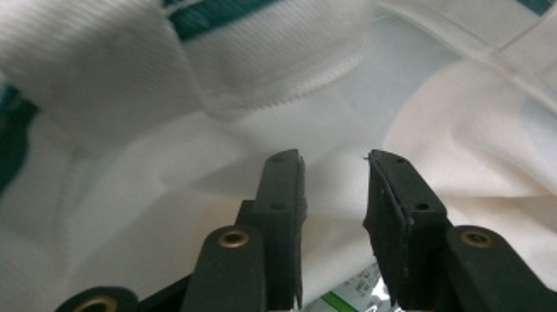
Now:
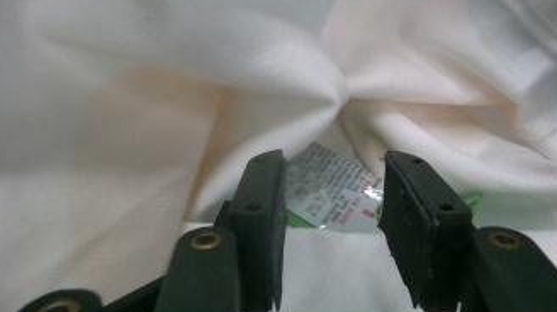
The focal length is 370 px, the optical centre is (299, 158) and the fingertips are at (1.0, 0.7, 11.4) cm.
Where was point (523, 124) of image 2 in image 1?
out of view
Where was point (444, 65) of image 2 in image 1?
[495, 162]
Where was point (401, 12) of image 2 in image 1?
[456, 117]
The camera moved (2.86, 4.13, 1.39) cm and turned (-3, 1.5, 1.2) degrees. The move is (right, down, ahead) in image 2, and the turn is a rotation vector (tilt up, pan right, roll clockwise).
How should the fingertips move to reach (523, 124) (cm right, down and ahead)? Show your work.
In image 1: out of view, so can't triangulate
Estimated depth ≈ 20.9 cm
Right of the camera = (x - centre x) * depth / focal length = (523 - 299) * 20.9 / 370 = 12.7 cm
Down from the camera = (y - centre y) * depth / focal length = (124 - 158) * 20.9 / 370 = -1.9 cm
Offset = (right, down, depth) - fingertips = (12.7, -1.9, 20.9) - (1.0, 0.7, 11.4) = (11.7, -2.6, 9.5) cm
Between the fingers? no
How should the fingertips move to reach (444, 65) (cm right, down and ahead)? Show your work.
In image 1: (495, 162)
Lens distortion: small
Without the rotation = (495, 162) rotated by (3, -1.5, -1.2) degrees = (483, 139)
Parallax in y = 139 - 65 = 74 px
Pixels from centre = 139 - 158 = -19 px
Depth = (focal length * move down - pixels from centre * move ahead) / parallax = (370 * 4.13 - (-19) * 1.39) / 74 = (1528.1 - (-26.41)) / 74 = 1554.51 / 74 = 21.0 cm
Right of the camera = (x - centre x) * depth / focal length = (444 - 299) * 21.0 / 370 = 8.2 cm
Down from the camera = (y - centre y) * depth / focal length = (65 - 158) * 21.0 / 370 = -5.3 cm
Offset = (right, down, depth) - fingertips = (8.2, -5.3, 21.0) - (1.0, 0.7, 11.4) = (7.2, -6.0, 9.6) cm
Between the fingers? no
